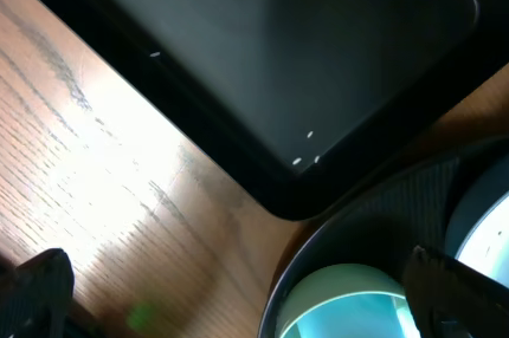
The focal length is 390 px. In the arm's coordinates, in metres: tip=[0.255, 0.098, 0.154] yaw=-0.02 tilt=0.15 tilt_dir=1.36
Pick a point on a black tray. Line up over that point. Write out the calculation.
Black tray: pixel (288, 28)
Where the gripper would land: (231, 106)
Offset right in the picture: about 0.036 m
Offset up in the picture: about 0.051 m
Picture right, in the arm's axes = (cos(yaw), sin(yaw)) = (cos(-0.02), sin(-0.02)) = (1.000, -0.020)
Picture up, in the arm's axes = (-sin(yaw), cos(yaw)) = (0.020, 1.000)
Move = offset right * picture right + offset up * picture up = 0.036 * (1.000, -0.020) + 0.051 * (0.020, 1.000) = (0.037, 0.050) m
Target = tip + move = (0.255, 0.098) + (0.037, 0.050) = (0.292, 0.148) m
Length of the move = sqrt(0.037^2 + 0.050^2) = 0.062 m
Already lined up (within 0.02 m)? 0.062 >= 0.02, so no
